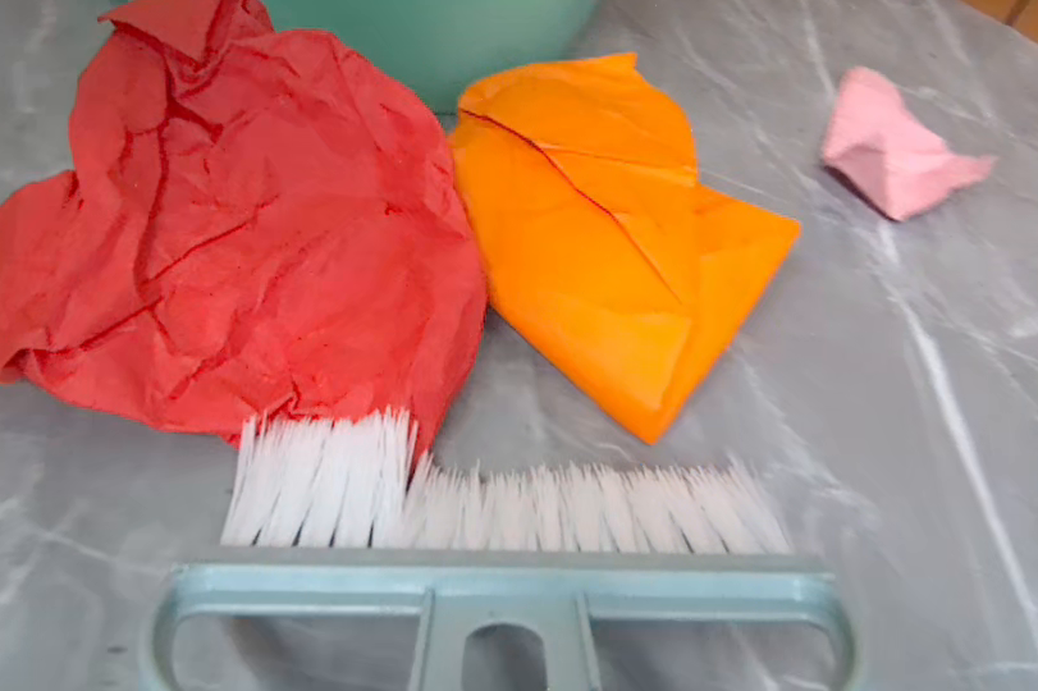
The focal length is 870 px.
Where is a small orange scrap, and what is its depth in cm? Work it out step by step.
Pixel: (635, 262)
Opposite edges: (470, 87), (727, 345)
Apparent size = sqrt((727 - 470)^2 + (345 - 87)^2) = 364 px
Real size ≈ 9.4 cm
Distance = focal length * real size / apparent size = 870 * 9.4 / 364 = 22.5 cm
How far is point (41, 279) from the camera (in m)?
0.162
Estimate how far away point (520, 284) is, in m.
0.208
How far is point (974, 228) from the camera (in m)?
0.294
